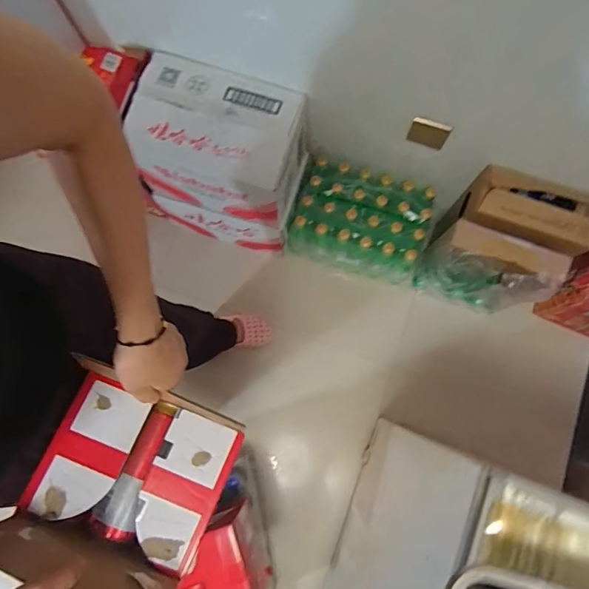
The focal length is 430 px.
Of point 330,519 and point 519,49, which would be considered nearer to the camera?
point 519,49

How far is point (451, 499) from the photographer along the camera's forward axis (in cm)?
85.3

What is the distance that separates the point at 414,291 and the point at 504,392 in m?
0.42

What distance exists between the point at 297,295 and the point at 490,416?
718mm

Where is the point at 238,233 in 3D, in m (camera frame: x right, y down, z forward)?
(-0.161, -0.176, 1.247)

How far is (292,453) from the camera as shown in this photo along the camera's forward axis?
130.7 centimetres

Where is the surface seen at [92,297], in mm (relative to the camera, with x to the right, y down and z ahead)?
(-273, 5, 586)

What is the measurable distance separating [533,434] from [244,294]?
1.00 meters

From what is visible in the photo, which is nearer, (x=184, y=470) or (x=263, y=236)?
(x=184, y=470)

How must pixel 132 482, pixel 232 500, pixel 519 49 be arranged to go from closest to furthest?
pixel 132 482 < pixel 519 49 < pixel 232 500

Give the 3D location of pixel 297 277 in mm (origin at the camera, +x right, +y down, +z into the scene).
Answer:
(8, -54, 1403)

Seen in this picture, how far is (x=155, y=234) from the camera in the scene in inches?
52.47

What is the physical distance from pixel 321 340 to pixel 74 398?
0.93 meters

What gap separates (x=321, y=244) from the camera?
1.23m

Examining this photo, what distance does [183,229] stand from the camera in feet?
4.46

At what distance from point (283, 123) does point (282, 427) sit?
33.65 inches

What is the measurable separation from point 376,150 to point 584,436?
1062mm

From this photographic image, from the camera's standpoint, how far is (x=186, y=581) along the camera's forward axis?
31.98 inches

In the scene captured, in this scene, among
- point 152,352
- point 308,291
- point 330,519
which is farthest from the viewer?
point 308,291

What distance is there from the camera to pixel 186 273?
1.37 metres

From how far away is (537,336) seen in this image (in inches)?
50.67

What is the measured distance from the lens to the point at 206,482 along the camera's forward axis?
51.2 cm

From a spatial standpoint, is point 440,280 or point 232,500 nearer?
point 232,500
